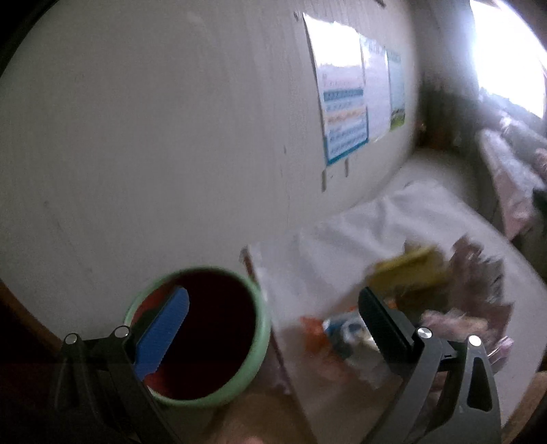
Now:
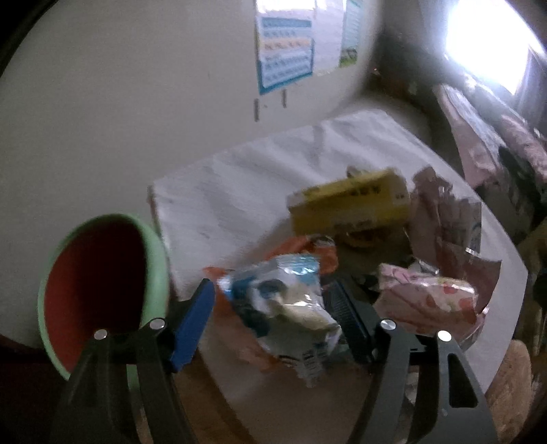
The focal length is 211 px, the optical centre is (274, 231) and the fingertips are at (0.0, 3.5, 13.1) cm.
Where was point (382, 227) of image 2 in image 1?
[427, 288]
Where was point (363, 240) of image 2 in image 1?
[413, 299]
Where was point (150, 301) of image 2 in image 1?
[258, 339]
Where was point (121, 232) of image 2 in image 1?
[222, 281]
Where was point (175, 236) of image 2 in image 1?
[272, 292]
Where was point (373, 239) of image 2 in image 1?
[421, 297]
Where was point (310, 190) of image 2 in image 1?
[378, 264]
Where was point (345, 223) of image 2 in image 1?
[402, 285]
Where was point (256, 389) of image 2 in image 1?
[331, 404]
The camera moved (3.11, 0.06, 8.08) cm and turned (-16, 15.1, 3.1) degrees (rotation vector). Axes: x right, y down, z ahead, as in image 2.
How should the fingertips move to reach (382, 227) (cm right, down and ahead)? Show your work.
Match in image 1: (427, 288)
Lens distortion: too large to triangulate
Depth ≈ 18.6 cm
Right of the camera ≈ 10.6 cm
Down from the camera ≈ -0.3 cm
From the fingertips = (right, down, depth) − fingertips = (10.6, -0.3, 18.6) − (0.0, 3.5, 13.1) = (10.6, -3.8, 5.5) cm
Between the fingers? no
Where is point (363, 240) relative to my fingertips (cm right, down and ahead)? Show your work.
Match in image 1: (413, 299)
Lens distortion: too large to triangulate
Depth ≈ 19.2 cm
Right of the camera ≈ 8.6 cm
Down from the camera ≈ 0.9 cm
From the fingertips = (right, down, depth) − fingertips = (8.6, 0.9, 19.2) − (0.0, 3.5, 13.1) = (8.6, -2.6, 6.1) cm
Between the fingers? no
